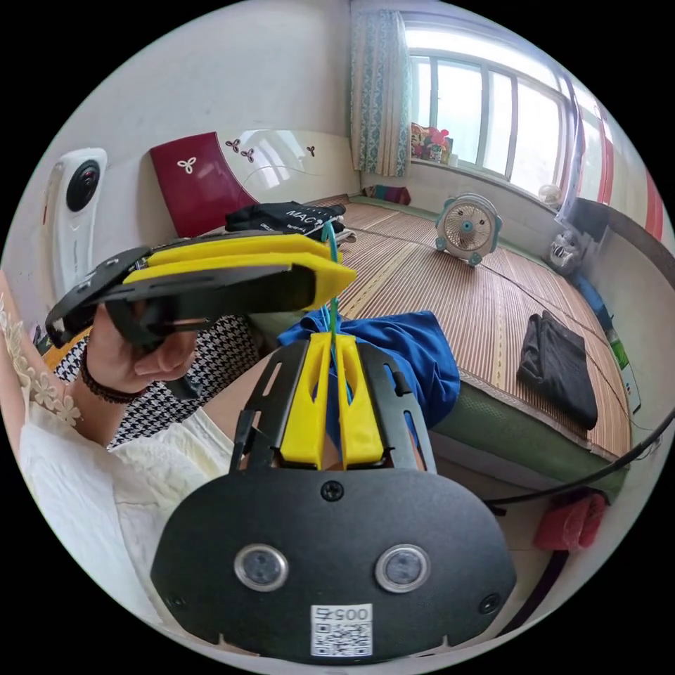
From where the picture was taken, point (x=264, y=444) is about 6.1 centimeters away.
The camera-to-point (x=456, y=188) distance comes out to 130.9 centimeters.
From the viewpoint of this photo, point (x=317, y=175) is 126.6 centimeters away.
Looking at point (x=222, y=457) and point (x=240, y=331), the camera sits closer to point (x=222, y=457).
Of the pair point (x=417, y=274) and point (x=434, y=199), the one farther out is point (x=434, y=199).
